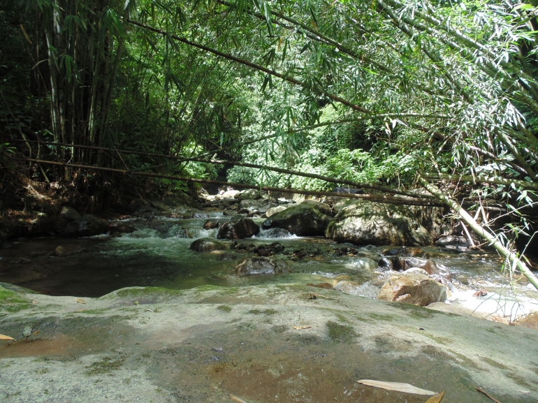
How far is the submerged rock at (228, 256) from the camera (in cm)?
566.8
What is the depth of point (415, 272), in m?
4.90
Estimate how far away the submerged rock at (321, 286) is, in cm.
391.5
